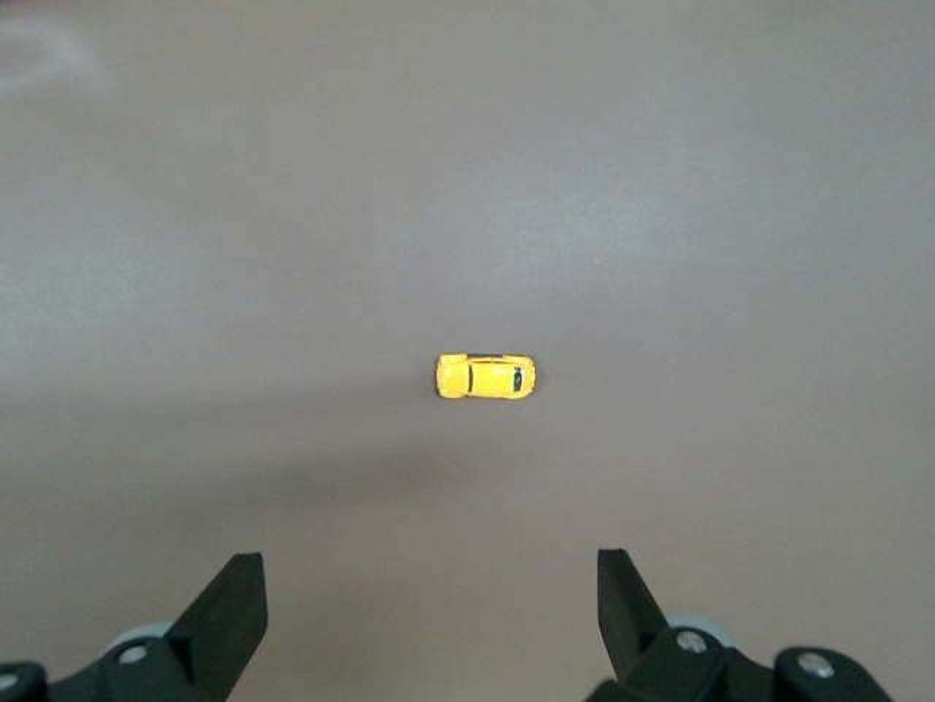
> 70 centimetres forward along the gripper axis — would that still leave it short of the car?
No
> Is my end effector aligned on the car inside 2 centimetres?
No
